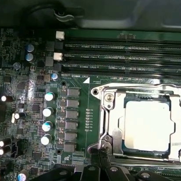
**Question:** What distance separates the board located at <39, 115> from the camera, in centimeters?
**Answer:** 17.3 cm

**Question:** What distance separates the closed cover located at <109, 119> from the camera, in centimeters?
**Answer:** 16.2 cm

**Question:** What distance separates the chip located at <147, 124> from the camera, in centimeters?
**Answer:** 15.6 cm

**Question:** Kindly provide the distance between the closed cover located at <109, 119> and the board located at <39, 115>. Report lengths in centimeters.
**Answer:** 6.8 cm

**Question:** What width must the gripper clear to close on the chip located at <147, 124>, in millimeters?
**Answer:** 44 mm

